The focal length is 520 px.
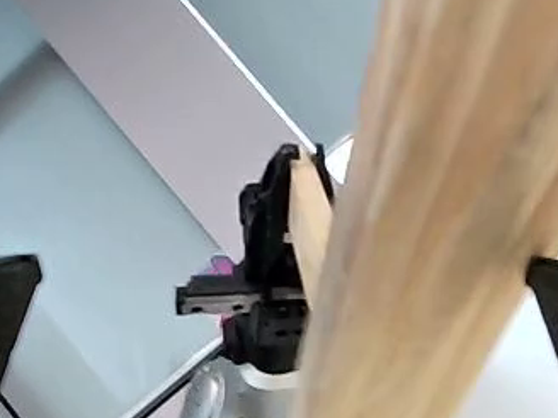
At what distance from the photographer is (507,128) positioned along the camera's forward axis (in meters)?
0.086

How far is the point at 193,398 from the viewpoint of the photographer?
1.158ft

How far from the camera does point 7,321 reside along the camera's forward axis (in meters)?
0.081

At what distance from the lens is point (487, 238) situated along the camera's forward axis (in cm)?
9.7

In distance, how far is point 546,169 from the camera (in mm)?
90

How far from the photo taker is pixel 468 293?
10.5cm

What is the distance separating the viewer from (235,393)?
1.090 feet

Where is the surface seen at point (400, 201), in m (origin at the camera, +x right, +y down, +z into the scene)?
(0.021, -0.001, 0.092)

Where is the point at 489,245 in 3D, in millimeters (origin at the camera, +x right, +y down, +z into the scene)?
(39, 7, 98)

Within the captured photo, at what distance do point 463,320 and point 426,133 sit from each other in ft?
0.153

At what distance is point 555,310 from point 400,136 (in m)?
0.037

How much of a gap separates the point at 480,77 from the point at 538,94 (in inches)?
0.40

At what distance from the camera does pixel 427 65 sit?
81 mm

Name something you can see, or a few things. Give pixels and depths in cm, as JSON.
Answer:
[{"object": "wooden plank", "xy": [480, 162], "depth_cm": 8.9}]
